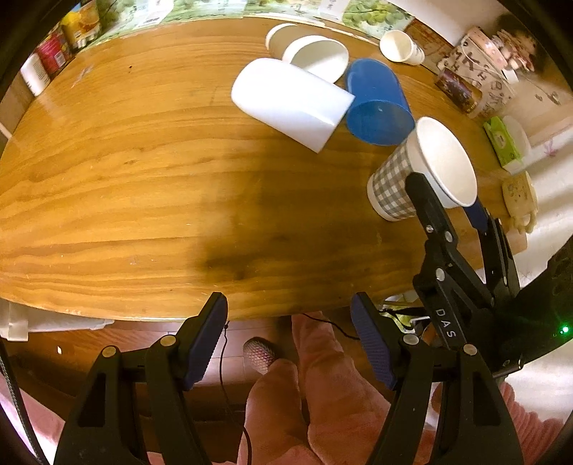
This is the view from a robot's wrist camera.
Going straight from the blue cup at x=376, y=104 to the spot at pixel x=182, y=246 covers 0.200 meters.
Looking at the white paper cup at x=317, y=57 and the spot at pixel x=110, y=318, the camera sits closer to the spot at pixel x=110, y=318.
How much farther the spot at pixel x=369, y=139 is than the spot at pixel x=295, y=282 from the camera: 0.040 meters.
